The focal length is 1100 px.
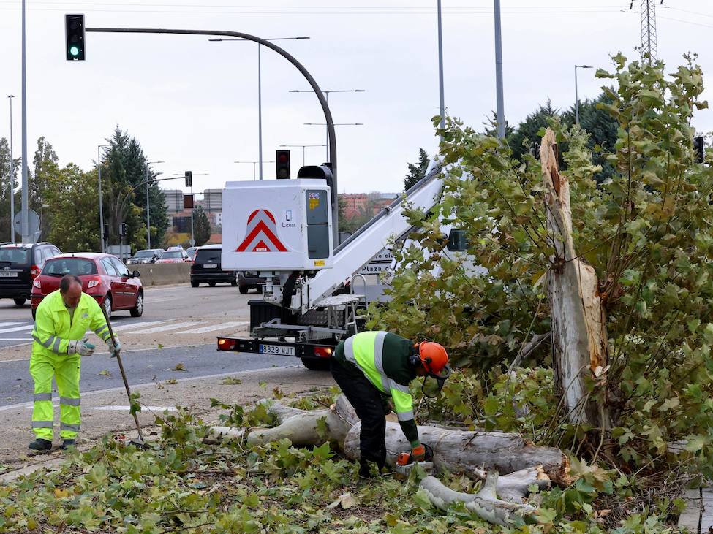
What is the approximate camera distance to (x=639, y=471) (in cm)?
775

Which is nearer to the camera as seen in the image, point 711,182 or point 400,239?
point 711,182

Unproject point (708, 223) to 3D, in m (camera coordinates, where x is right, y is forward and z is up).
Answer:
(2.69, 8.31, 0.34)

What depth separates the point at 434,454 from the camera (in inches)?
319

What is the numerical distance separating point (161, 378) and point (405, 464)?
24.7 feet

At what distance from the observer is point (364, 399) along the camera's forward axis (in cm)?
814

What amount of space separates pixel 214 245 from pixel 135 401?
36092 millimetres

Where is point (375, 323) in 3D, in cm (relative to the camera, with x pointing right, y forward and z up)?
(19, 1073, -56)

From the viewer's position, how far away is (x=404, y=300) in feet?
34.7

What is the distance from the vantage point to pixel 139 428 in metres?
9.46

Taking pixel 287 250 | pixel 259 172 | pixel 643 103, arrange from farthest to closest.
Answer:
pixel 259 172 > pixel 287 250 > pixel 643 103

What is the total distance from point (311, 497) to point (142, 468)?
1.44m

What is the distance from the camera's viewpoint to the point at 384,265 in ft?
51.4

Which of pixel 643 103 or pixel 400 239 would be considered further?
pixel 400 239

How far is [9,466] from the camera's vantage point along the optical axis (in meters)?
9.07

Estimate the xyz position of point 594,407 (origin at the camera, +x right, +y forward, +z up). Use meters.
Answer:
(1.75, 8.02, -1.03)

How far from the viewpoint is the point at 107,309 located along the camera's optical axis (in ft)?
81.6

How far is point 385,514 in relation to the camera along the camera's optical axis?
7.08 meters

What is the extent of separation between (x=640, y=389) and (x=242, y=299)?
27.3 m

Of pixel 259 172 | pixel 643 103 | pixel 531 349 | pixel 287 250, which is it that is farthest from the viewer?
pixel 259 172

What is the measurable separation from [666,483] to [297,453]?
275 centimetres

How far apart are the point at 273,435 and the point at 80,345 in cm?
221

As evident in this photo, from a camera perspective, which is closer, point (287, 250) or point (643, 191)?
point (643, 191)
